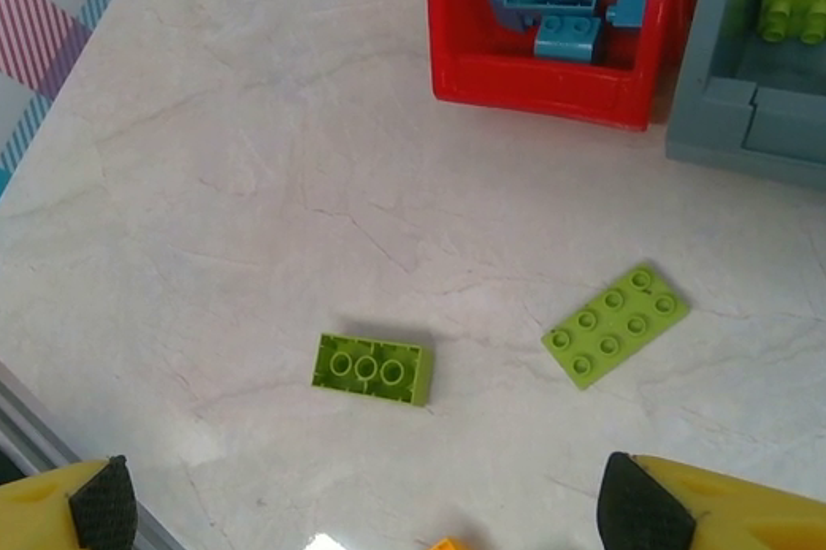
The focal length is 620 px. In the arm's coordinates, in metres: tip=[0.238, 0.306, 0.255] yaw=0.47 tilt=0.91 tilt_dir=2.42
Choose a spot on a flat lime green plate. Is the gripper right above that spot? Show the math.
Flat lime green plate: at (615, 325)
Where the gripper would land: (580, 491)
Error right in the image: about 0.027 m
Error up in the image: about 0.076 m
Image right, in the arm's axes = (cos(yaw), sin(yaw)) = (cos(0.47), sin(0.47)) = (0.892, 0.453)
Image up, in the arm's axes = (-sin(yaw), cos(yaw)) = (-0.453, 0.892)
Move = error right * image right + error up * image up = 0.027 * (0.892, 0.453) + 0.076 * (-0.453, 0.892) = (-0.010, 0.080) m
Target = tip + move = (0.238, 0.306) + (-0.010, 0.080) = (0.228, 0.386) m
Length of the move = sqrt((-0.010)^2 + 0.080^2) = 0.081 m
Lined up (within 0.02 m)? 0.081 >= 0.02, so no
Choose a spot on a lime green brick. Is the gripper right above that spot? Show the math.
Lime green brick: at (371, 368)
Where the gripper would land: (580, 491)
Error right in the image: about -0.103 m
Error up in the image: about 0.067 m
Image right, in the arm's axes = (cos(yaw), sin(yaw)) = (cos(0.47), sin(0.47)) = (0.892, 0.453)
Image up, in the arm's axes = (-sin(yaw), cos(yaw)) = (-0.453, 0.892)
Move = error right * image right + error up * image up = -0.103 * (0.892, 0.453) + 0.067 * (-0.453, 0.892) = (-0.122, 0.013) m
Target = tip + move = (0.238, 0.306) + (-0.122, 0.013) = (0.116, 0.319) m
Length of the move = sqrt((-0.122)^2 + 0.013^2) = 0.123 m
Lined up (within 0.02 m)? 0.123 >= 0.02, so no
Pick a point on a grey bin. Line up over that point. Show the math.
Grey bin: at (768, 127)
Where the gripper would land: (580, 491)
Error right in the image: about 0.101 m
Error up in the image: about 0.142 m
Image right, in the arm's axes = (cos(yaw), sin(yaw)) = (cos(0.47), sin(0.47)) = (0.892, 0.453)
Image up, in the arm's axes = (-sin(yaw), cos(yaw)) = (-0.453, 0.892)
Move = error right * image right + error up * image up = 0.101 * (0.892, 0.453) + 0.142 * (-0.453, 0.892) = (0.026, 0.172) m
Target = tip + move = (0.238, 0.306) + (0.026, 0.172) = (0.264, 0.478) m
Length of the move = sqrt(0.026^2 + 0.172^2) = 0.174 m
Lined up already (within 0.02 m)? 0.174 >= 0.02, so no
